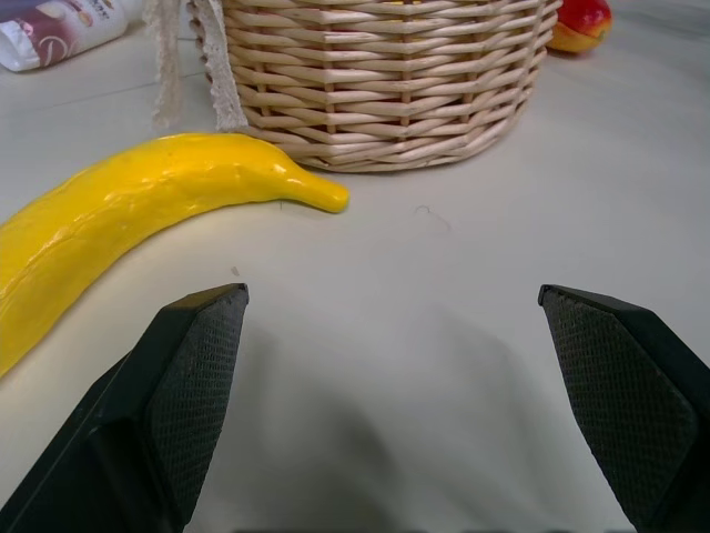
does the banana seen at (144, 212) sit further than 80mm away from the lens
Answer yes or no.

Yes

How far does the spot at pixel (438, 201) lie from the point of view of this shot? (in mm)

199mm

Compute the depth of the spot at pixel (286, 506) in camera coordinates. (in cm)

10.3cm

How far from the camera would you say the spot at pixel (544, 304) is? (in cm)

10.2cm

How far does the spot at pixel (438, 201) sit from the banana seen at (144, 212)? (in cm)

12.3cm

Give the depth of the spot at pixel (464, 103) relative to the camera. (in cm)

19.9cm

